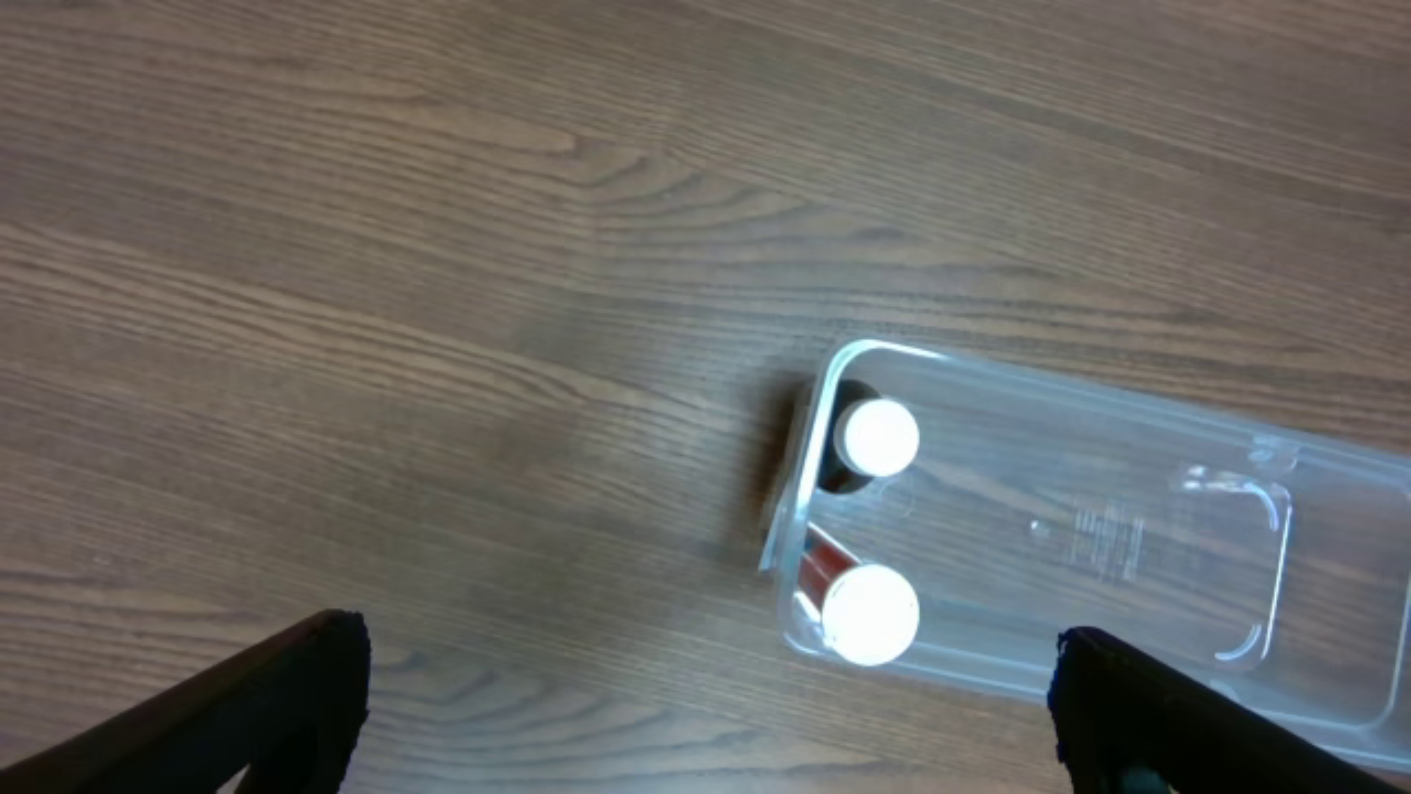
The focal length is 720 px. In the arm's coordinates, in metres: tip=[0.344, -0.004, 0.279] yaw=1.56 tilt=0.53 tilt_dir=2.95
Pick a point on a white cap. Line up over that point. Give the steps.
White cap: pixel (869, 609)
Spot straight below the gripper: (651, 495)
Error right in the picture ≈ 0.071 m
Error up in the picture ≈ -0.029 m
Picture right, in the arm's axes = (cos(yaw), sin(yaw)) = (cos(1.56), sin(1.56)) = (0.011, 1.000)
Picture up, in the arm's axes = (-sin(yaw), cos(yaw)) = (-1.000, 0.011)
Move = error right × picture right + error up × picture up = 0.071 × (0.011, 1.000) + (-0.029) × (-1.000, 0.011) = (0.030, 0.071) m
Target = tip + move = (0.344, -0.004) + (0.030, 0.071) = (0.374, 0.067) m
Length of the move = √(0.030² + 0.071²) = 0.077 m
Already lined up (within 0.02 m)? 0.077 ≥ 0.02, so no
